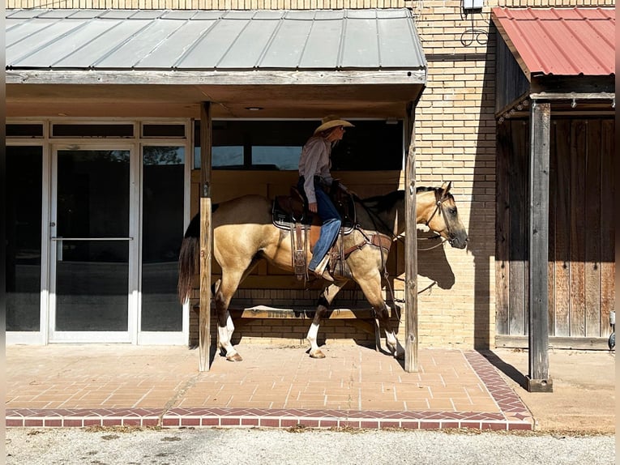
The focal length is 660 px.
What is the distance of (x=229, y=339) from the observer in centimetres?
762

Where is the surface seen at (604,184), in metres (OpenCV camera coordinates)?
(3.61, -0.59, 8.14)

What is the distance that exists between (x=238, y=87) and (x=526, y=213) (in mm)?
4001

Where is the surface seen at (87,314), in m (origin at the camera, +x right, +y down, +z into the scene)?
(-2.83, 1.04, 8.42)

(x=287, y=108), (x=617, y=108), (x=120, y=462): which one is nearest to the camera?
(x=617, y=108)

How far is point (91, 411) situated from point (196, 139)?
3839mm

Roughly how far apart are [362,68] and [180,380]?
3510 mm

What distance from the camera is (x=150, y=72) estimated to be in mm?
5985

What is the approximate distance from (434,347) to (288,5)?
471cm

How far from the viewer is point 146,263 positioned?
8.39 metres

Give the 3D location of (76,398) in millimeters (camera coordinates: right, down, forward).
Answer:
(-2107, 1503, 5994)

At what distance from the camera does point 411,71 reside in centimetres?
588

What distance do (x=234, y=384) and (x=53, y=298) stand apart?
3.22 meters

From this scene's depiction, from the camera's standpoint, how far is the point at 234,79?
5.99 m

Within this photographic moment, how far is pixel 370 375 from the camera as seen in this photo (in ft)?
22.4

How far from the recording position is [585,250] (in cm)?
818

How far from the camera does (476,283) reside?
814cm

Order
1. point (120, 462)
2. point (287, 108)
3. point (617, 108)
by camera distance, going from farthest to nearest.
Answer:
point (287, 108) > point (120, 462) > point (617, 108)

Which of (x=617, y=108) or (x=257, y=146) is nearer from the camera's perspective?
(x=617, y=108)

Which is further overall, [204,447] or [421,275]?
[421,275]

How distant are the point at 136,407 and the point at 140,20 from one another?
456cm

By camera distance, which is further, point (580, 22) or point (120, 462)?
point (580, 22)

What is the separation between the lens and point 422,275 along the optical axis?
8.19m
